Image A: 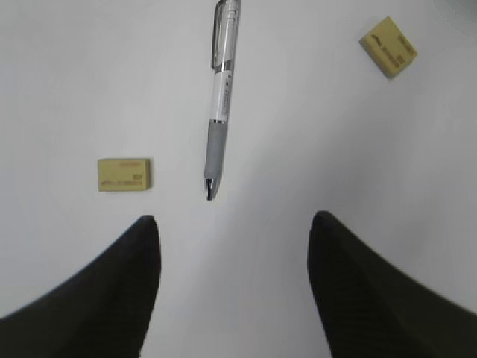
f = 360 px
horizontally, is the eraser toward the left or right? Right.
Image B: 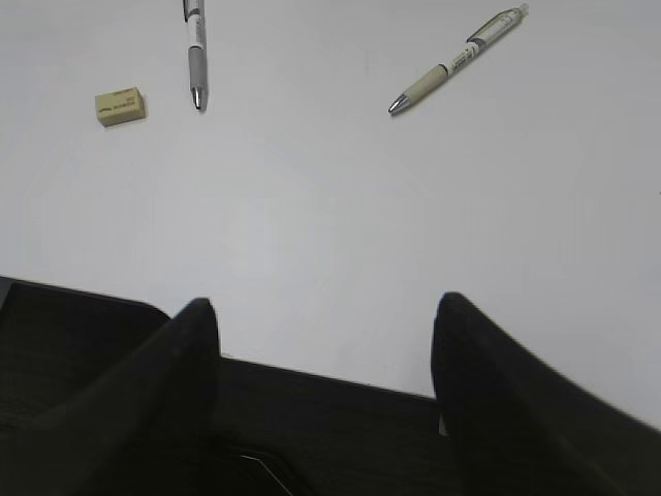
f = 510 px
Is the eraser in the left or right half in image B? Left.
